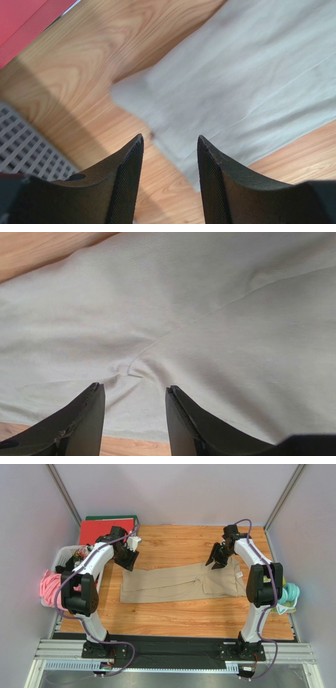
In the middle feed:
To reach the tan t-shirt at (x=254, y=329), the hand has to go right.
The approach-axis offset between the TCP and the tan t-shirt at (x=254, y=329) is 4.8 centimetres.
